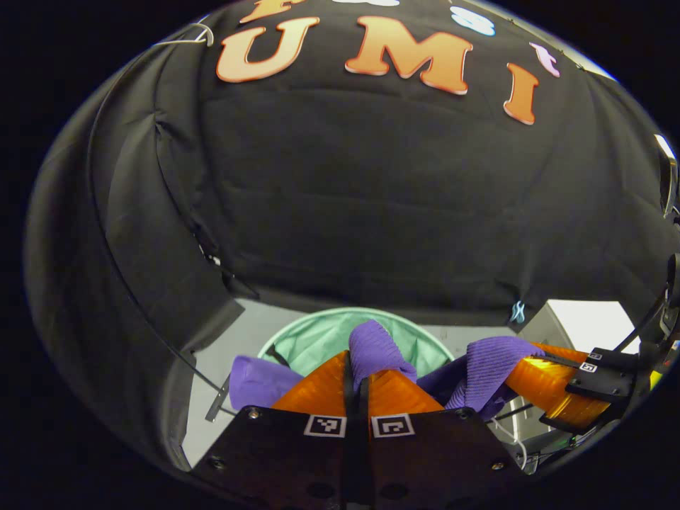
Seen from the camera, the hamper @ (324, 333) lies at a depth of 43.7 cm.
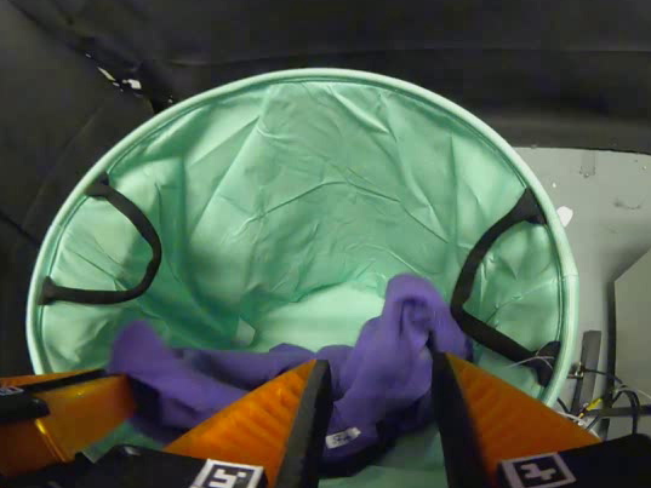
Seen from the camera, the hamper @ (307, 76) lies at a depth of 30.4 cm.
